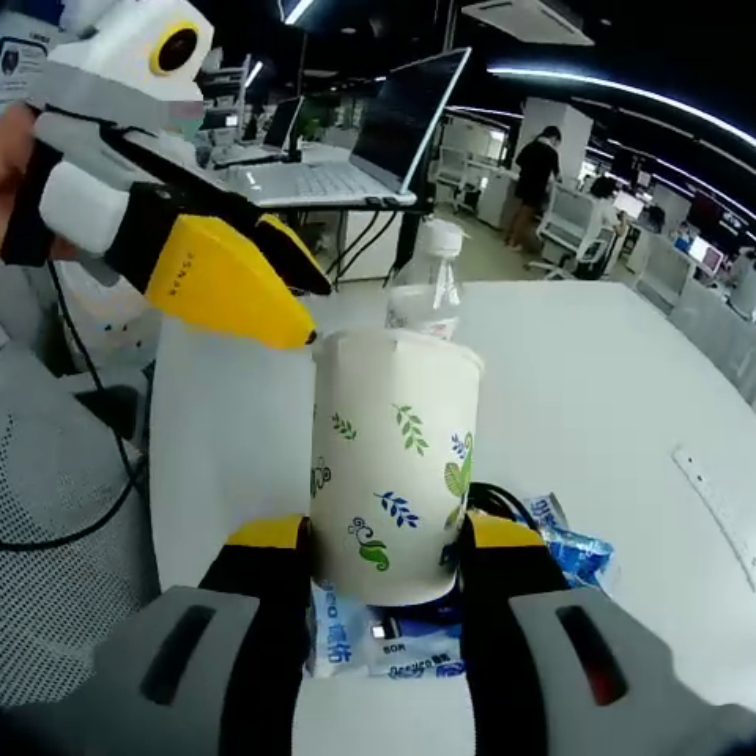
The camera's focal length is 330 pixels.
the white paper cup at (394, 463) real width:
4.9 cm.
